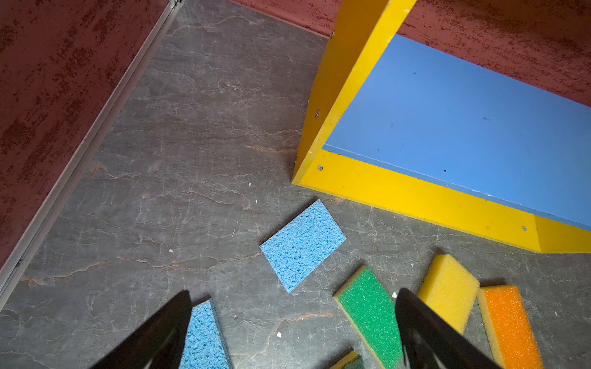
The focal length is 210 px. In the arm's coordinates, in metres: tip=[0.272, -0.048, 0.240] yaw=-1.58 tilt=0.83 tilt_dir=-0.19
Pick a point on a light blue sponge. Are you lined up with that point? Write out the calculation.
Light blue sponge: at (301, 245)
Where the gripper would land if it went straight down: (263, 273)
Gap right in the image: about 0.056 m
Gap up in the image: about 0.039 m
Image right, in the arm's axes = (cos(yaw), sin(yaw)) = (cos(-1.58), sin(-1.58)) = (-0.009, -1.000)
Image up, in the arm's axes = (-sin(yaw), cos(yaw)) = (1.000, -0.009)
Move = gap right * image right + gap up * image up = 0.056 * (-0.009, -1.000) + 0.039 * (1.000, -0.009) = (0.038, -0.056) m
Target = tip + move = (0.272, -0.048) + (0.038, -0.056) = (0.310, -0.104) m
Length of the move = sqrt(0.038^2 + (-0.056)^2) = 0.068 m
Lined up (within 0.02 m)? 0.068 >= 0.02, so no
